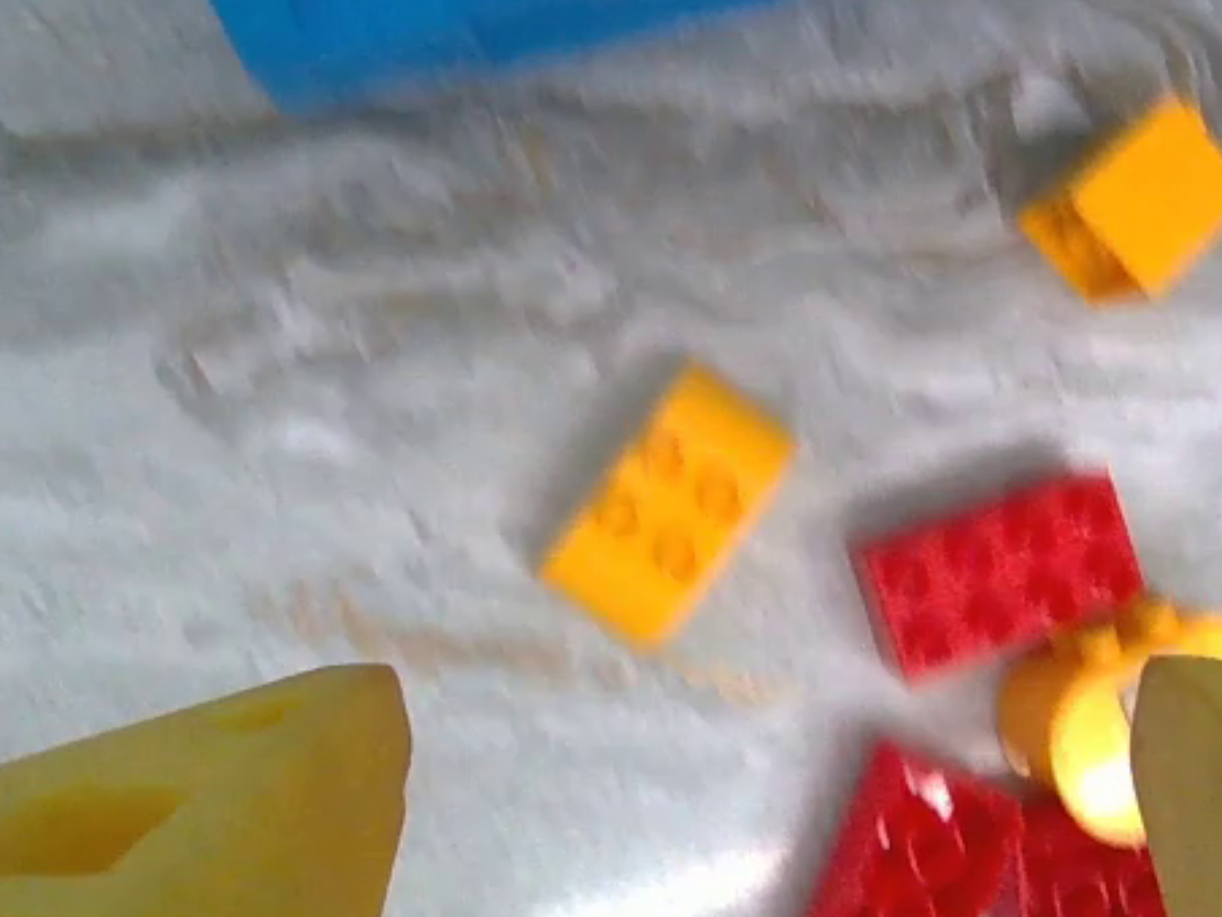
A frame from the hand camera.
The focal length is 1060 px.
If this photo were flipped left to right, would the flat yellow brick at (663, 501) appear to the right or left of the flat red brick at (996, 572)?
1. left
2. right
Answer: 2.
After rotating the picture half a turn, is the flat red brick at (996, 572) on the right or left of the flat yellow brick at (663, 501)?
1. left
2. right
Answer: 1.
